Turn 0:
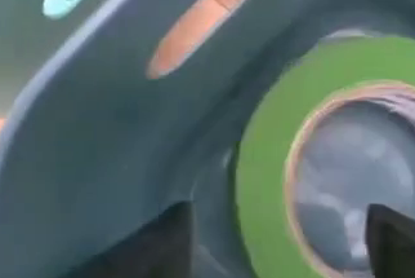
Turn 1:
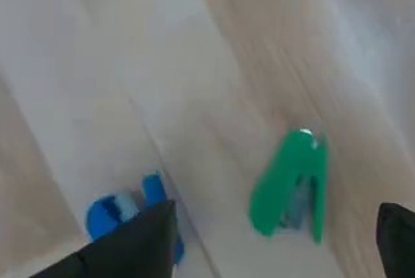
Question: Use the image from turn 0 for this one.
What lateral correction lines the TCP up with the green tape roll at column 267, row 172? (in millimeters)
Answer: About 1 millimeter to the left.

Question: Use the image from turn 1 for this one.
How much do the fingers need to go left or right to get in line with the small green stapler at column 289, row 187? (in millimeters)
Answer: 6 millimeters to the right to line up with the small green stapler at column 289, row 187.

